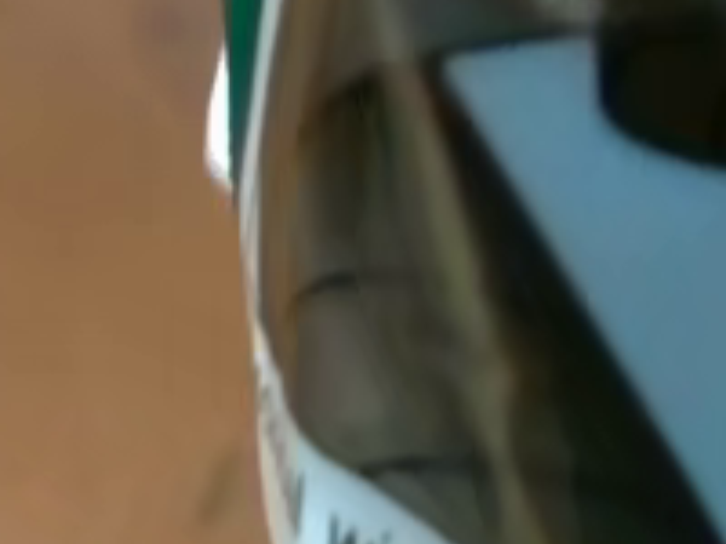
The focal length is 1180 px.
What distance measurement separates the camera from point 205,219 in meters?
0.498

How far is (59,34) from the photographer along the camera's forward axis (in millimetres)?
524

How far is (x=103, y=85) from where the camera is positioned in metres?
0.517

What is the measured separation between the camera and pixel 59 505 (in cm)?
45.0

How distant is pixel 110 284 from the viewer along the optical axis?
48.5 centimetres

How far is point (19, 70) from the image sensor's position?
1.694ft

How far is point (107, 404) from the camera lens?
0.466 meters

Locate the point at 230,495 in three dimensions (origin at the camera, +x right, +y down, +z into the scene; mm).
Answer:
(-50, 87, 457)

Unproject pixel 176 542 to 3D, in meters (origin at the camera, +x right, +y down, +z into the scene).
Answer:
(-0.070, 0.103, 0.448)

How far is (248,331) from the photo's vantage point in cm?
48.2

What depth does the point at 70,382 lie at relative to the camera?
1.536 ft
